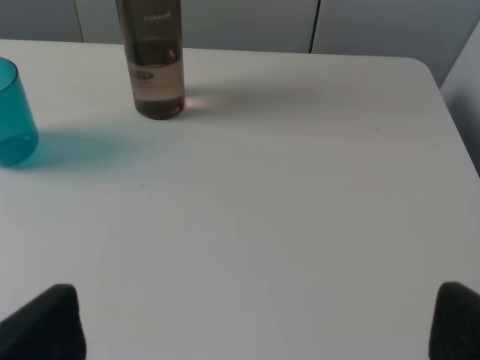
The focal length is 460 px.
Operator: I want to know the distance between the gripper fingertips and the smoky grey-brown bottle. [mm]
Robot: 429 mm, roughly.
